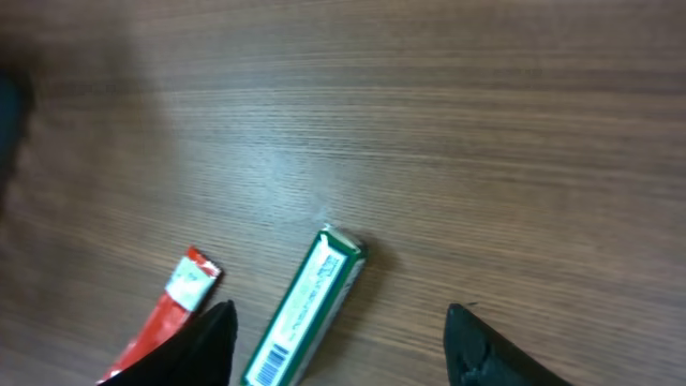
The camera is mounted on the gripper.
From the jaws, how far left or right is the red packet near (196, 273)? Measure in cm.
It comes to 9.7 cm left.

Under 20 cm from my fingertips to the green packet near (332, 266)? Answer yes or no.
yes

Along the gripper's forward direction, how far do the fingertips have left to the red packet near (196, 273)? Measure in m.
Estimated 0.117 m.

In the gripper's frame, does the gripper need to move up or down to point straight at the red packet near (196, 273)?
To aim directly at the red packet near (196, 273), the end effector must shift, in its own frame, down.

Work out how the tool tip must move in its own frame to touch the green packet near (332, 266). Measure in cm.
It's 0.4 cm left, 3.5 cm down and 7.1 cm forward in the gripper's frame.

